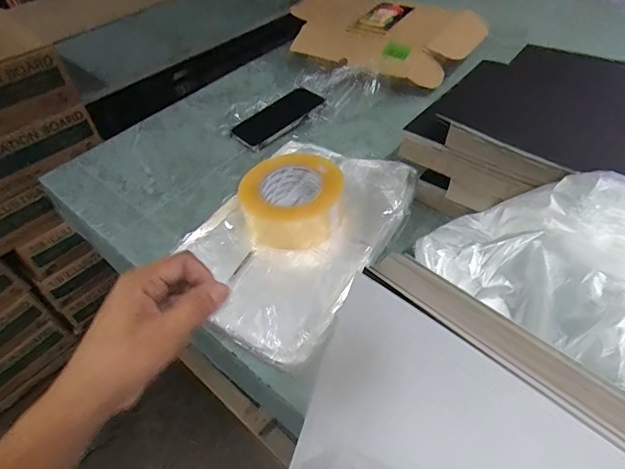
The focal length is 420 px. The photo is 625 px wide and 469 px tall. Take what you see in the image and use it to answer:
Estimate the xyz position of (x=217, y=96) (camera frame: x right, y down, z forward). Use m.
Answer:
(-0.196, -0.285, 0.866)

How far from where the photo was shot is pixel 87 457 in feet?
4.185

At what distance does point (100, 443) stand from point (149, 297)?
1.294 meters

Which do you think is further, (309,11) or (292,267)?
(309,11)

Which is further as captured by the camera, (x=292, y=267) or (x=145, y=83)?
(x=145, y=83)

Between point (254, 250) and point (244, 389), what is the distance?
25.34 inches

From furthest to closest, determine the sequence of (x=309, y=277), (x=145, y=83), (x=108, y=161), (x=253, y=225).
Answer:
(x=145, y=83), (x=108, y=161), (x=253, y=225), (x=309, y=277)

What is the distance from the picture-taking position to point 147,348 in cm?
25.2

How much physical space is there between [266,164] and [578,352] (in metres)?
0.411

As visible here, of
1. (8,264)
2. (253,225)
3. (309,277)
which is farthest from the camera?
(8,264)

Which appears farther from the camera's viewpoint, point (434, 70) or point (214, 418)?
point (214, 418)

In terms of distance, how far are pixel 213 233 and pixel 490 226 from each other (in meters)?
0.342

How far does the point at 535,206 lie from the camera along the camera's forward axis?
0.427 meters

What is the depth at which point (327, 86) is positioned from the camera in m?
0.778

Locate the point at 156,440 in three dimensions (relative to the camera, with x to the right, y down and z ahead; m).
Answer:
(-0.467, 0.618, 1.258)

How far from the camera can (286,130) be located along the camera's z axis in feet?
2.420

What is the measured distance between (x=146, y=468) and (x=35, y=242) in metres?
0.723

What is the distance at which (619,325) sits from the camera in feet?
1.058

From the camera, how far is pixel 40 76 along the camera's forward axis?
1.018 metres

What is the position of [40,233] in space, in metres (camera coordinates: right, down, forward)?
(-0.757, -0.003, 1.165)

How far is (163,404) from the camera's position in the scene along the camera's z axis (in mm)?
1302

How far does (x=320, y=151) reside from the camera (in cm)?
65.6

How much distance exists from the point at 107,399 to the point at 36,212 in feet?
3.562
